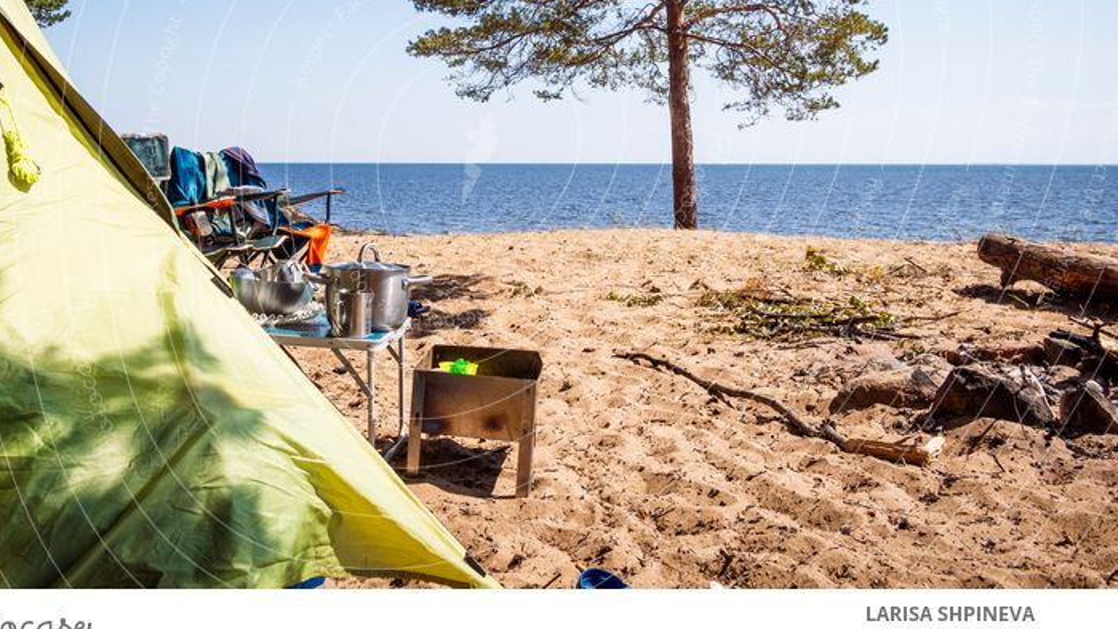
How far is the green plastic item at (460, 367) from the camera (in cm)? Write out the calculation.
Opposite edges: (438, 363), (478, 367)
Real size ≈ 17.2 cm
Size in the image = √((478 − 438)² + (367 − 363)²) = 40 px
Focal length ≈ 770 px
Depth = focal length × real size ÷ size in the image = 770 × 17.2 ÷ 40 = 331.1 cm
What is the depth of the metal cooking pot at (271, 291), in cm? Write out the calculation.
Opposite edges: (234, 296), (313, 283)
Real size ≈ 32.9 cm
Size in the image = √((313 − 234)² + (296 − 283)²) = 80 px
Depth = focal length × real size ÷ size in the image = 770 × 32.9 ÷ 80 = 316.7 cm
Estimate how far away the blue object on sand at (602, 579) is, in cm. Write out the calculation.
Opposite edges: (576, 585), (630, 585)
Real size ≈ 14.7 cm
Size in the image = 630 − 576 = 54 px
Depth = focal length × real size ÷ size in the image = 770 × 14.7 ÷ 54 = 209.6 cm
